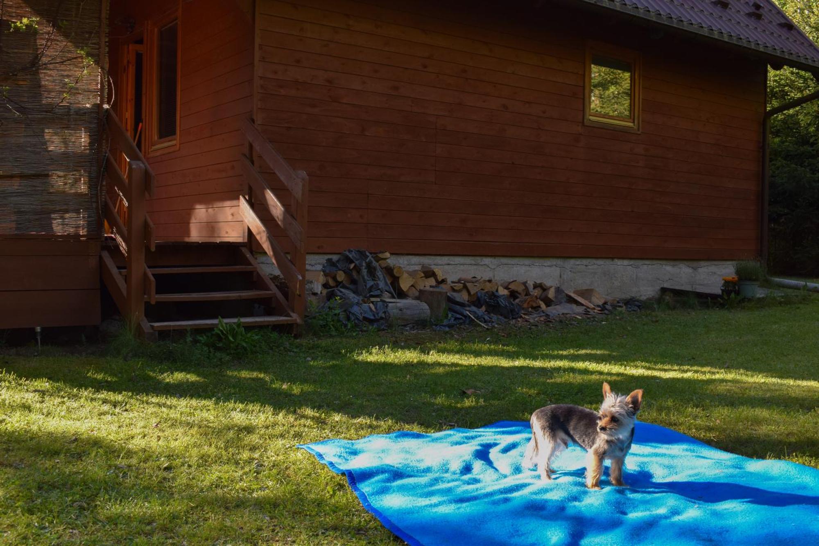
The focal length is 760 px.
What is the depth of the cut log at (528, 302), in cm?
952.3
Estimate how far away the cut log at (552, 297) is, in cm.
986.7
